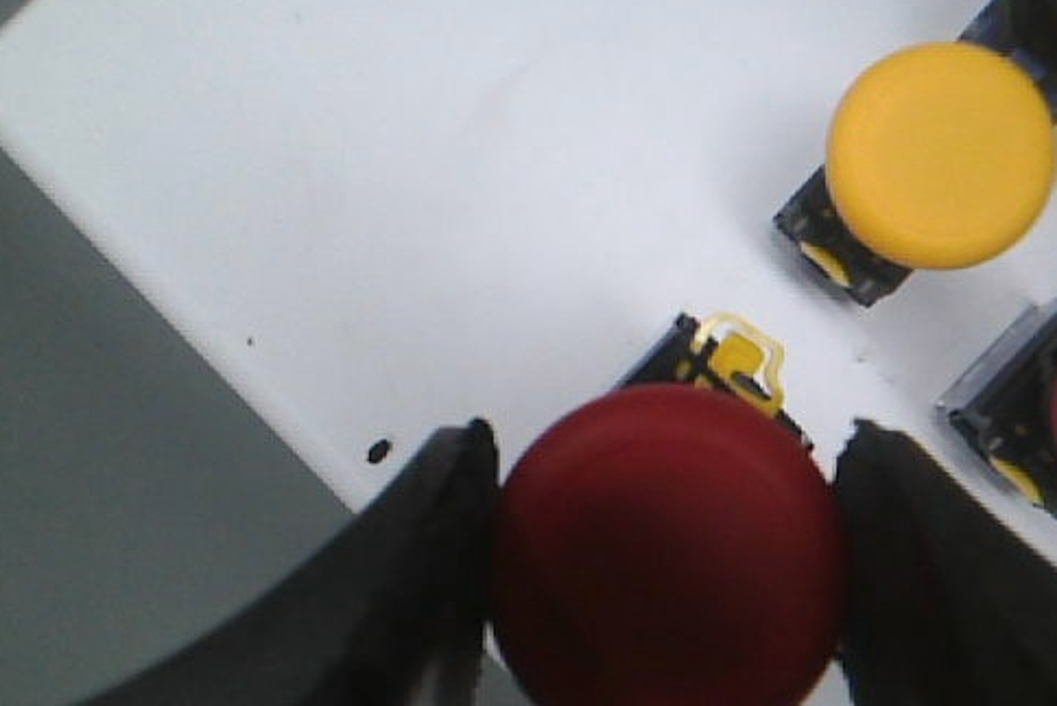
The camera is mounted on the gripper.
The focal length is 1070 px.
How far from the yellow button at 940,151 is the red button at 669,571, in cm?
9.6 centimetres

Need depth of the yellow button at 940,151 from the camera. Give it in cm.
18.0 centimetres

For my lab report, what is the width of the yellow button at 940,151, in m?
0.038 metres

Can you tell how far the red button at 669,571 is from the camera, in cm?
11.3 centimetres

